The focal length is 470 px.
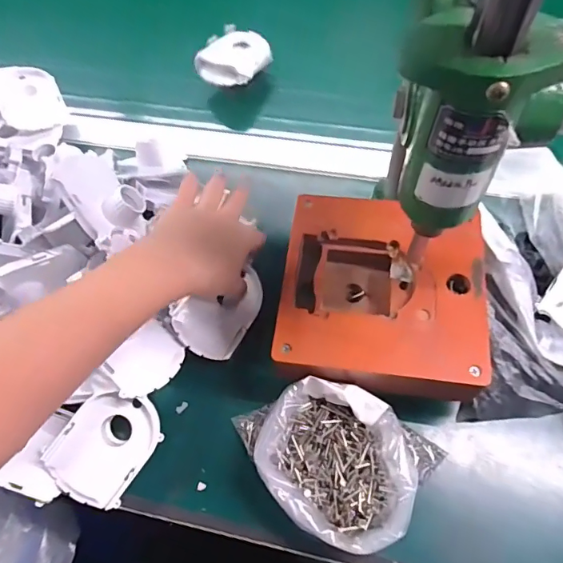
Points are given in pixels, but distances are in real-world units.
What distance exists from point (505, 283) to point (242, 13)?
108.4 centimetres

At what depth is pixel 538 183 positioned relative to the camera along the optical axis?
0.448 metres

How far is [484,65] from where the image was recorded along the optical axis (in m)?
0.181

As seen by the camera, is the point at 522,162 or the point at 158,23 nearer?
the point at 522,162

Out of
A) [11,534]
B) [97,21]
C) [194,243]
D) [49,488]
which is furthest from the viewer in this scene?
[97,21]

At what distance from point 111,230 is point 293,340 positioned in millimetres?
168

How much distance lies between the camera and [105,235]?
366mm

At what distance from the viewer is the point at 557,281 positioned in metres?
0.392

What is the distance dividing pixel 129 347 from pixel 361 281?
0.195 meters

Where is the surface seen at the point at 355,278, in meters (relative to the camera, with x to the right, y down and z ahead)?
(0.063, -0.002, 0.401)

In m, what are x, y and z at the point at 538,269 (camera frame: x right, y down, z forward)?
(0.231, -0.011, 0.422)

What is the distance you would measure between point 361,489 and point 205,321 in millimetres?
180

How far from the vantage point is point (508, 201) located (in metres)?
0.464

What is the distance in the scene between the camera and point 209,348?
39.9cm

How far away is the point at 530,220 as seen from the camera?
43.9 cm

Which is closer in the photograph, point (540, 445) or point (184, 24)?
point (540, 445)

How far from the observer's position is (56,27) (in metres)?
1.186

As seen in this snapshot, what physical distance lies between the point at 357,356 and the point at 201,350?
0.135 meters

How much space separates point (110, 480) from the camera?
35.5 cm

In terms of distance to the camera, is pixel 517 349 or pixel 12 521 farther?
pixel 12 521

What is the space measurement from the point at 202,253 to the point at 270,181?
0.204 meters

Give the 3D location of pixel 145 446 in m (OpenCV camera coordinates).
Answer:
(-0.104, 0.126, 0.360)

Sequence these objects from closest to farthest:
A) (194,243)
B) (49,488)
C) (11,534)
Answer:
(194,243) → (49,488) → (11,534)
